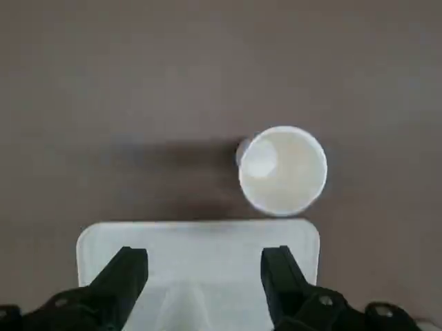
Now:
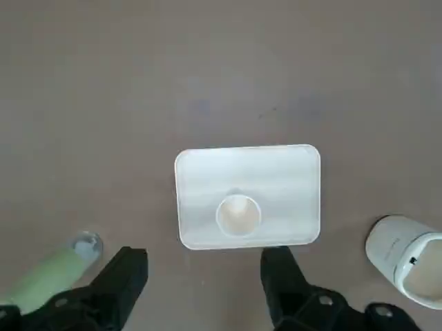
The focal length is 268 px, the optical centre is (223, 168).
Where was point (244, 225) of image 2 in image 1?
out of view
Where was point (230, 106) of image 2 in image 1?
[178, 151]
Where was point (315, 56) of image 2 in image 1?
[322, 78]
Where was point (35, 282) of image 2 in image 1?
out of view
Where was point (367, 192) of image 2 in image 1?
[380, 286]
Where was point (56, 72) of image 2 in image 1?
out of view
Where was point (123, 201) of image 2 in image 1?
out of view
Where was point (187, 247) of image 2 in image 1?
out of view
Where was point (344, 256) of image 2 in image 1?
out of view
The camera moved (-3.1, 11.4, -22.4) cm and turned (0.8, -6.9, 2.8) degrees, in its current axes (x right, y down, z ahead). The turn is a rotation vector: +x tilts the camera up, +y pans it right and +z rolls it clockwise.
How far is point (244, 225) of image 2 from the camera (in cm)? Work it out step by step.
Match in image 1: out of view, so can't triangulate
Estimated depth ≈ 58.1 cm
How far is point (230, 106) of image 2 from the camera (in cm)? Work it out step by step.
Match in image 1: (178, 151)
Lens distortion: small
Without the rotation = (178, 151) rotated by (-0.8, 6.9, -2.8) degrees = (210, 156)
Parallax in y = 156 - 106 = 50 px
Pixels from centre = 156 - 168 = -12 px
Depth = (focal length * move down - pixels from centre * move ahead) / parallax = (268 * 11.4 - (-12) * (-22.4)) / 50 = (3055.2 - 268.8) / 50 = 2786.4 / 50 = 55.7 cm
